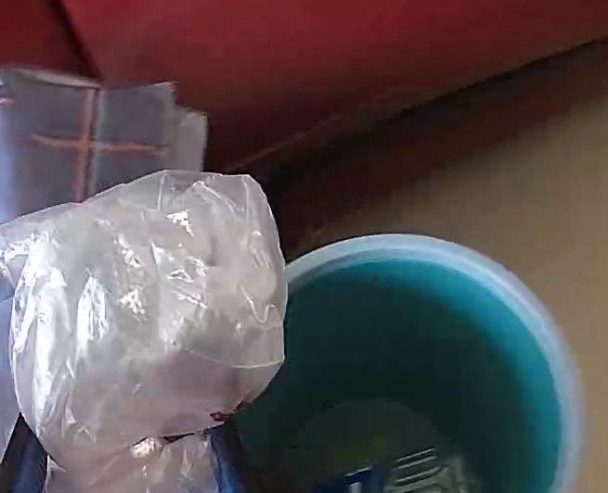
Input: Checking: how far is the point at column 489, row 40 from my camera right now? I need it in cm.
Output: Close to 59.4 cm.
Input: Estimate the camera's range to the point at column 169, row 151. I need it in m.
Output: 0.492 m.
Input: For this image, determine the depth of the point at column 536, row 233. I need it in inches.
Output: I'd estimate 34.6 in.
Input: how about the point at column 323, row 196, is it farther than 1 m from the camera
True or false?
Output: False
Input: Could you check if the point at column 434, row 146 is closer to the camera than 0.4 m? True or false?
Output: False
